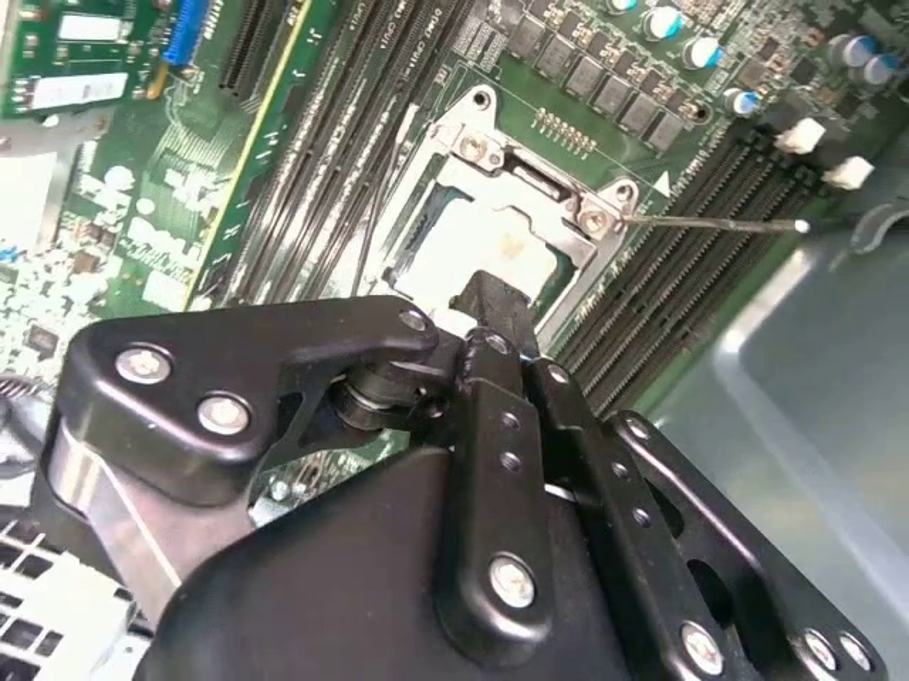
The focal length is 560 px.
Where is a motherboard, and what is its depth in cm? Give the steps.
Location: (294, 149)
Opposite edges: (56, 207), (833, 207)
Span in pixels = 833 − 56 = 777 px
True span ≈ 26.7 cm
Distance = focal length × true span ÷ span in pixels = 560 × 26.7 ÷ 777 = 19.2 cm
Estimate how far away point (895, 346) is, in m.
0.15
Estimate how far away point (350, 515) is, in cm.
6.8
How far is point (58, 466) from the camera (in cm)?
7.1
